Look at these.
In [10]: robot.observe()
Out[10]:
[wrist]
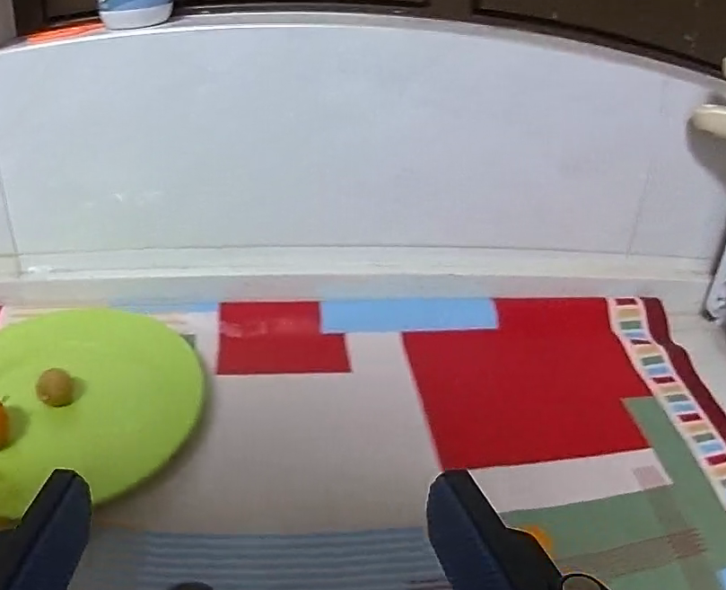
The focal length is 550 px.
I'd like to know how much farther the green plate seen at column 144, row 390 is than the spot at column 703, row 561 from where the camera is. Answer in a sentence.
Subtracting the depth of the spot at column 703, row 561 from that of the green plate seen at column 144, row 390 gives 8.3 cm.
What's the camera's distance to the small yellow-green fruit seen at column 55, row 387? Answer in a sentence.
The camera sees the small yellow-green fruit seen at column 55, row 387 at a depth of 33.8 cm.
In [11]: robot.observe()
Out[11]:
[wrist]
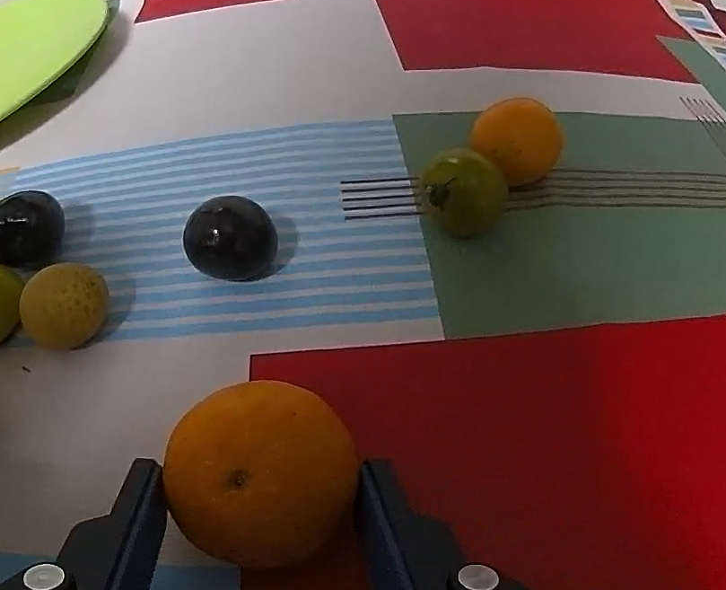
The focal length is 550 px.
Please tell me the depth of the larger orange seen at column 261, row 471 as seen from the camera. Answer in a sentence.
In this image, the depth of the larger orange seen at column 261, row 471 is roughly 9.8 cm.
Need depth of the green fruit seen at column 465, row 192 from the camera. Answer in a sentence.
From the look of it, the green fruit seen at column 465, row 192 is 16.2 cm from the camera.
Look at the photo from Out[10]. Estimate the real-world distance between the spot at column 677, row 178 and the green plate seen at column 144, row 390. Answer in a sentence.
The spot at column 677, row 178 and the green plate seen at column 144, row 390 are 51.4 cm apart.
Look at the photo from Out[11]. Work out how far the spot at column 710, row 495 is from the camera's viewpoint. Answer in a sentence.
From the look of it, the spot at column 710, row 495 is 12.4 cm from the camera.
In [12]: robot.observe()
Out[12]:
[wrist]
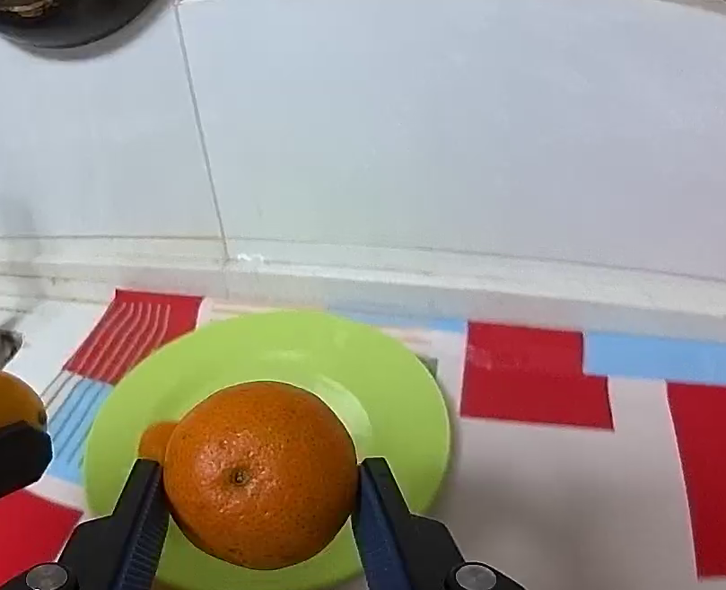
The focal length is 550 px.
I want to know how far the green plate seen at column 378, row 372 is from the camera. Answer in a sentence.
The camera sees the green plate seen at column 378, row 372 at a depth of 35.0 cm.
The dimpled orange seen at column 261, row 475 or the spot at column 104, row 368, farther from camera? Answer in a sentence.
Out of the dimpled orange seen at column 261, row 475 and the spot at column 104, row 368, the one further from the camera is the spot at column 104, row 368.
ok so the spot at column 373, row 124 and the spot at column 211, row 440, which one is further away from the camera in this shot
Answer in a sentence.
Given the spot at column 373, row 124 and the spot at column 211, row 440, the farther one from the lens is the spot at column 373, row 124.
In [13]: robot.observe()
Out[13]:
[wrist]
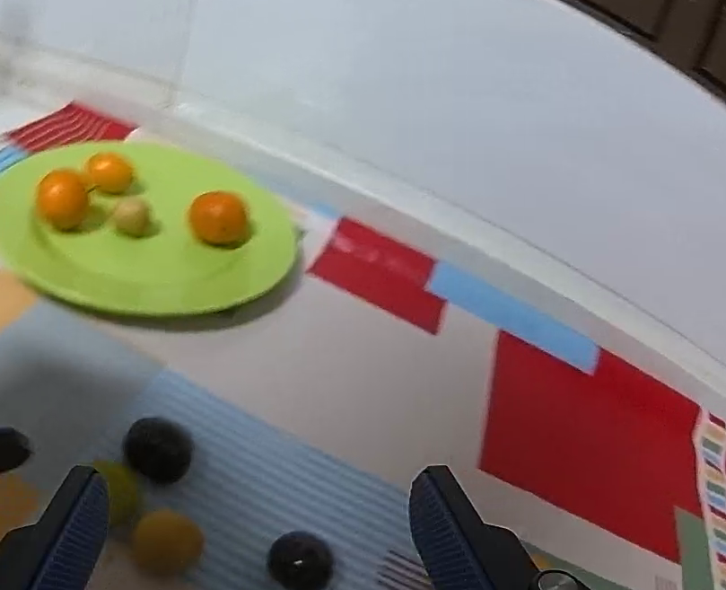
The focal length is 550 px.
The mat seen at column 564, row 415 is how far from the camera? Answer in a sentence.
Measured from the camera, the mat seen at column 564, row 415 is 37.2 cm away.
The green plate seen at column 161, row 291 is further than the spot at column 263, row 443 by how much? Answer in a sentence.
The depth of the green plate seen at column 161, row 291 minus the depth of the spot at column 263, row 443 comes out to 4.6 cm.
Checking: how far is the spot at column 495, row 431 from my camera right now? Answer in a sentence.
The spot at column 495, row 431 has a depth from the camera of 33.2 cm.
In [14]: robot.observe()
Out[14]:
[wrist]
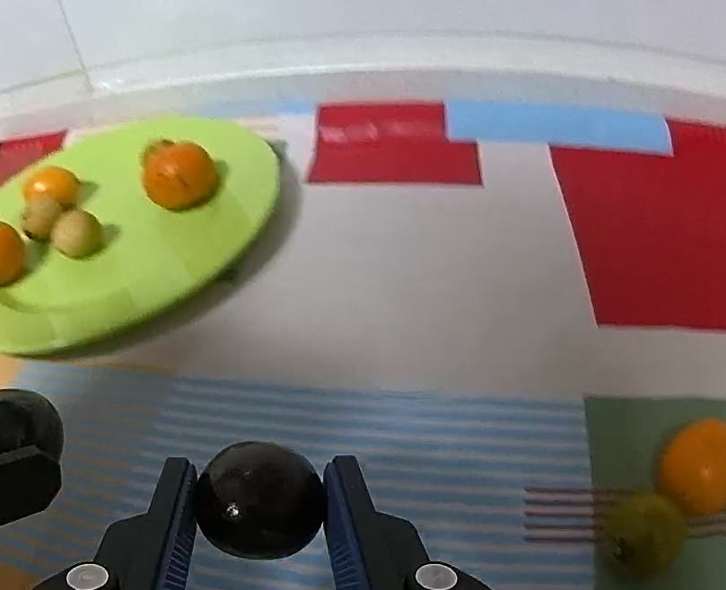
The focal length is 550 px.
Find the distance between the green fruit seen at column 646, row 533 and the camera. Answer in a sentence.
The green fruit seen at column 646, row 533 is at a depth of 13.8 cm.
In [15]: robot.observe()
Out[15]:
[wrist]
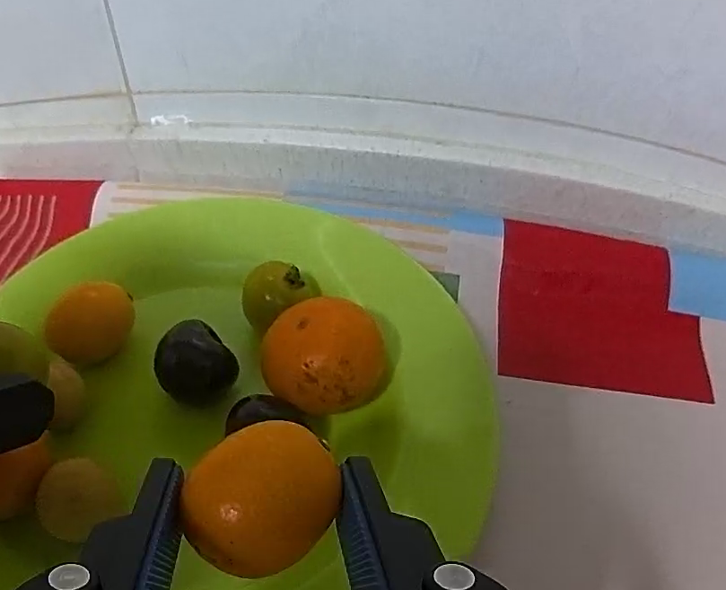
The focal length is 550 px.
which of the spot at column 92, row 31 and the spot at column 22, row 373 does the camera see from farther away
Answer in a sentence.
Ranking the spot at column 92, row 31 and the spot at column 22, row 373 by depth, the farther comes out as the spot at column 92, row 31.
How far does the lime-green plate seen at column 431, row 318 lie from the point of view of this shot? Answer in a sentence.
From the viewpoint of this photo, the lime-green plate seen at column 431, row 318 is 20.4 cm away.
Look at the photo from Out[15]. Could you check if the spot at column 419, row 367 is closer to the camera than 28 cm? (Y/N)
Y
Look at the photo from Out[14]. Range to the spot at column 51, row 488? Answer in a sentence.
The camera is separated from the spot at column 51, row 488 by 11.5 cm.
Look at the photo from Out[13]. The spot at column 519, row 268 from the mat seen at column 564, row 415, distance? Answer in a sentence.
The Euclidean distance from the spot at column 519, row 268 to the mat seen at column 564, row 415 measures 12.3 cm.
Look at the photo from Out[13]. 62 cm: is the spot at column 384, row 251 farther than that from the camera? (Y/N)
N
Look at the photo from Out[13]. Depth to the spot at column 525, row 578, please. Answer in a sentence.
From the look of it, the spot at column 525, row 578 is 8.1 cm from the camera.
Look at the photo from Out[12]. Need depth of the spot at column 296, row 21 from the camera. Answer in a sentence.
The z-distance from the camera to the spot at column 296, row 21 is 30.5 cm.
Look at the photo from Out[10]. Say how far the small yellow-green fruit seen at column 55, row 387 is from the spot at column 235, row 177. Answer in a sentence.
The 3D distance between the small yellow-green fruit seen at column 55, row 387 and the spot at column 235, row 177 comes to 21.2 cm.
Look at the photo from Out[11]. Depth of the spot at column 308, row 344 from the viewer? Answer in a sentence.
Along the camera's viewing axis, the spot at column 308, row 344 is 15.3 cm out.
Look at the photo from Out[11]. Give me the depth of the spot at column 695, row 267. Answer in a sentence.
The camera sees the spot at column 695, row 267 at a depth of 17.2 cm.
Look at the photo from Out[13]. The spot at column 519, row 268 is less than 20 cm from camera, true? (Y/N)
N
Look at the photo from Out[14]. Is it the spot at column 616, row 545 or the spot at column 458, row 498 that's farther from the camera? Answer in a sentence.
As for the spot at column 616, row 545 and the spot at column 458, row 498, the farther away is the spot at column 458, row 498.
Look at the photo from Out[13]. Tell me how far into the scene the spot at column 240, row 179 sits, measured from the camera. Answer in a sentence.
The camera is separated from the spot at column 240, row 179 by 43.0 cm.
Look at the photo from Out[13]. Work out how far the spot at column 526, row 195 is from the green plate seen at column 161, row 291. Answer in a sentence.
The estimated distance from the green plate seen at column 161, row 291 to the spot at column 526, row 195 is 28.3 cm.
